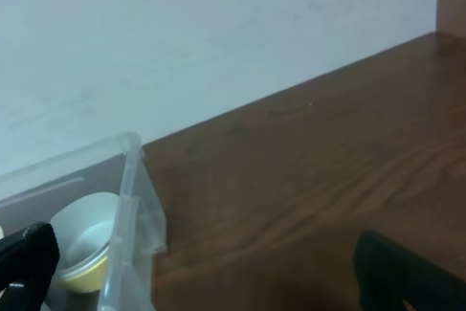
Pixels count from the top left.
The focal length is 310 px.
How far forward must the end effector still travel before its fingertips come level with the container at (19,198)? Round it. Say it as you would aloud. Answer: Eleven inches.
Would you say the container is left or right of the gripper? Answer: Left.
